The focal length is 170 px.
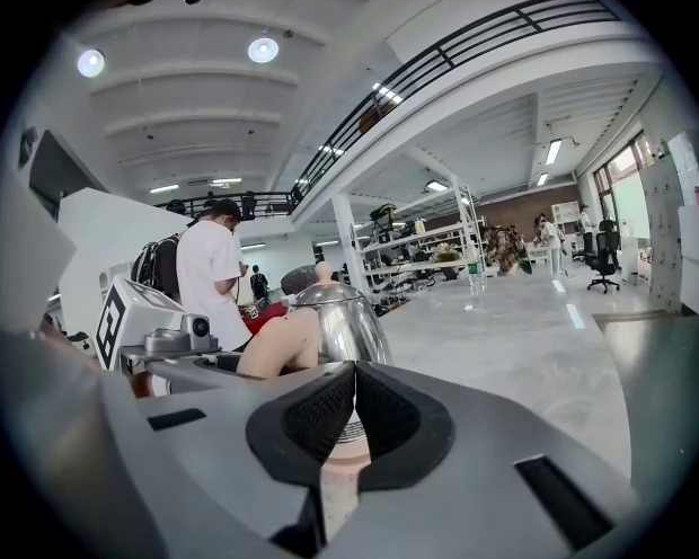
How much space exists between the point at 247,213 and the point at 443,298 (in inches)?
210.59

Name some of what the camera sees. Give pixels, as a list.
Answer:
- kettle (341, 316)

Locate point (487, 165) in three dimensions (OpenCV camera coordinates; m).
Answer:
(3.193, -2.650, 2.821)

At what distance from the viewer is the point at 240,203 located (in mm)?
4296

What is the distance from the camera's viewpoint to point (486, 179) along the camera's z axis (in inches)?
141.21

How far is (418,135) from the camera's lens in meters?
1.660

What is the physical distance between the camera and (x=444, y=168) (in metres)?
2.973

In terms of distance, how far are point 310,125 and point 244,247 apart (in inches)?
152.94

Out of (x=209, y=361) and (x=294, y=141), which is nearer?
(x=209, y=361)

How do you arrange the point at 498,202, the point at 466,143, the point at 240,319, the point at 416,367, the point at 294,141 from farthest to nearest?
the point at 498,202, the point at 294,141, the point at 466,143, the point at 240,319, the point at 416,367

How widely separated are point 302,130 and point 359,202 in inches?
96.27

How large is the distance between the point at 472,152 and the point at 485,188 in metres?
2.652

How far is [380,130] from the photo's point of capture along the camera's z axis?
1.877 metres

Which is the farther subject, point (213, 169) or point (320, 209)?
point (213, 169)

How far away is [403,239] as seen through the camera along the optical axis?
2.323m

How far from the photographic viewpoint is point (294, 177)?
5.524 m

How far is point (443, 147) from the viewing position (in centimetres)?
232.5

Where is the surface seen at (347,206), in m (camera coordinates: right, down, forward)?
(-0.038, -1.481, 3.303)
